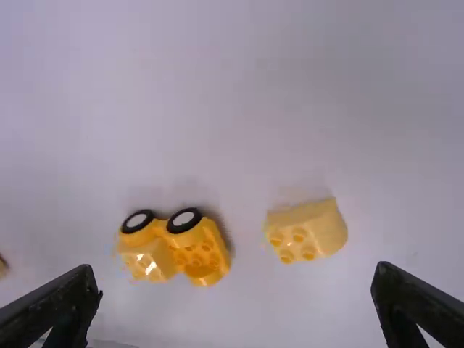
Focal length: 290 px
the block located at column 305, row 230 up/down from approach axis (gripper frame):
1.4 in down
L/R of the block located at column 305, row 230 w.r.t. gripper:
right
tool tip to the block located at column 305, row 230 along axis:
2.9 in
